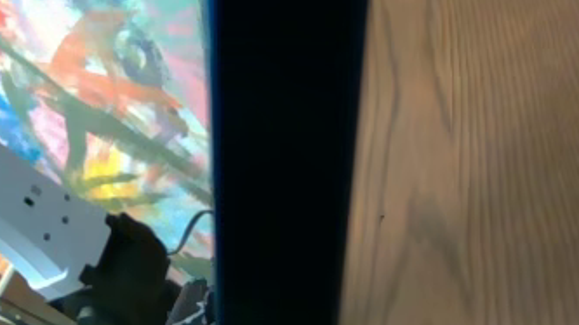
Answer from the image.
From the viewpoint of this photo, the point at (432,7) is 22.9 in away.
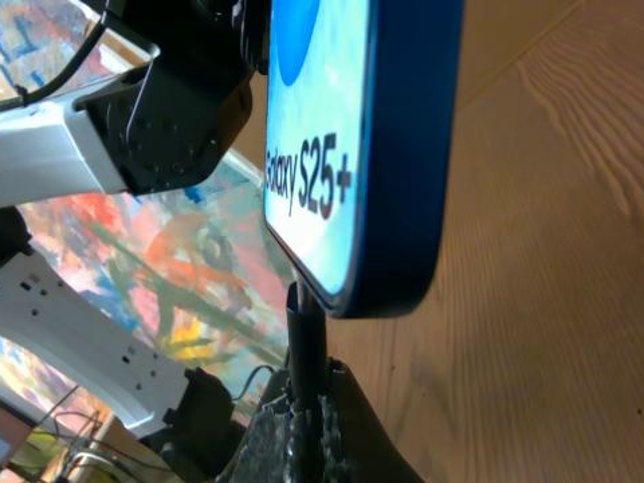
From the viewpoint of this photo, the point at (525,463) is 11.5 in away.
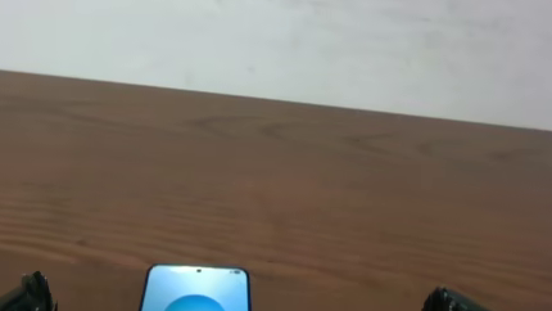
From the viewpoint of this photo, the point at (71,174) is 15.5 in away.
